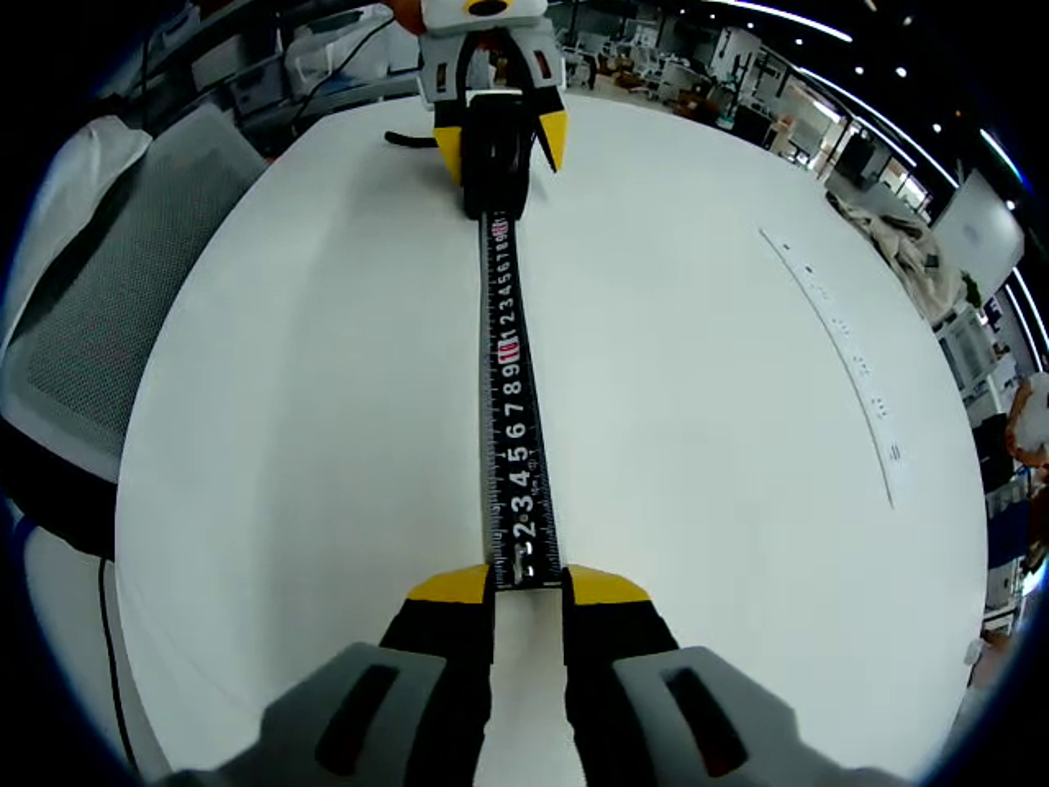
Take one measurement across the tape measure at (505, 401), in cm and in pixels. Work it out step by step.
True size ≈ 2.3 cm
Opposite edges: (483, 404), (537, 397)
Apparent size = √((537 − 483)² + (404 − 397)²) = 54 px
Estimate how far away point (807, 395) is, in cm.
18.1
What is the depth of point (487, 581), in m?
0.10
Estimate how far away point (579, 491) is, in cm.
14.3
